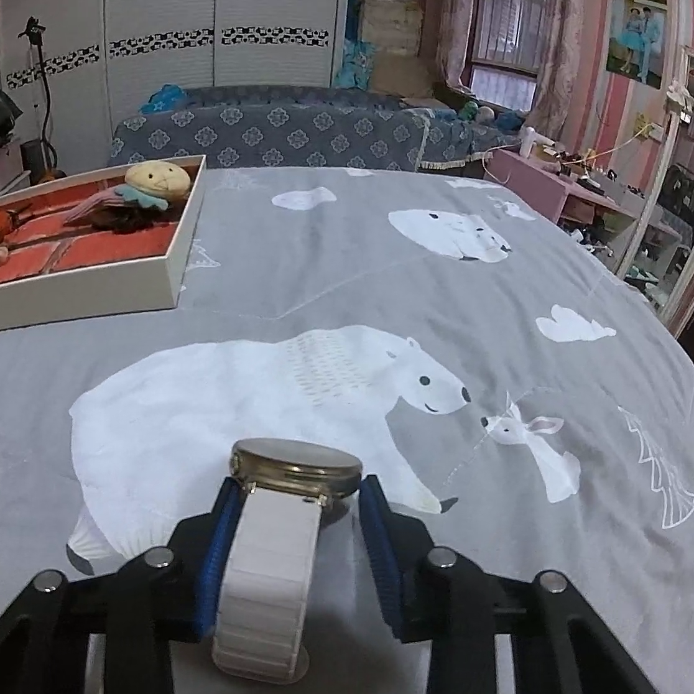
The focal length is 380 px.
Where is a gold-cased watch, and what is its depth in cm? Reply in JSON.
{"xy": [298, 469], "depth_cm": 10.6}
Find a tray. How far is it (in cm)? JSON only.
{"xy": [18, 310], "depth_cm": 19.2}
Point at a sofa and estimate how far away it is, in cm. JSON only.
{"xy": [298, 133], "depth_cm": 127.9}
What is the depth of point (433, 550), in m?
0.077
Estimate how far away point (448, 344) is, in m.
0.193
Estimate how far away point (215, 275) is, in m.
0.237
